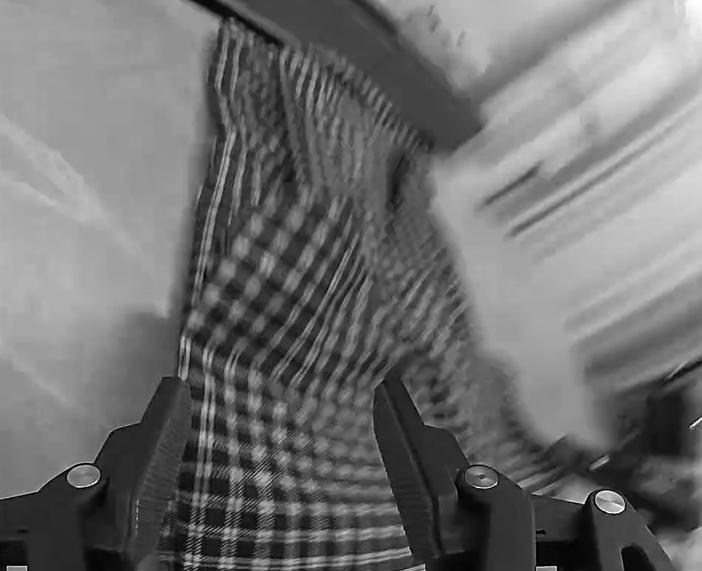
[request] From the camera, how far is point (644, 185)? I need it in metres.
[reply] 1.74 m
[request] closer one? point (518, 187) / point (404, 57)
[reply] point (404, 57)
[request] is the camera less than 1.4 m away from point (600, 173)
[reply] nope
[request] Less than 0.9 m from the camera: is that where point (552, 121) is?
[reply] nope
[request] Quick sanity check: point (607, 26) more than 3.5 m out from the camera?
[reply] nope
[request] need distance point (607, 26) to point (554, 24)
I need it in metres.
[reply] 0.27 m
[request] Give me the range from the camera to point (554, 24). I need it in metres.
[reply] 1.75 m
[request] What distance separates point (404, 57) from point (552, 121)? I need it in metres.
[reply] 0.76 m
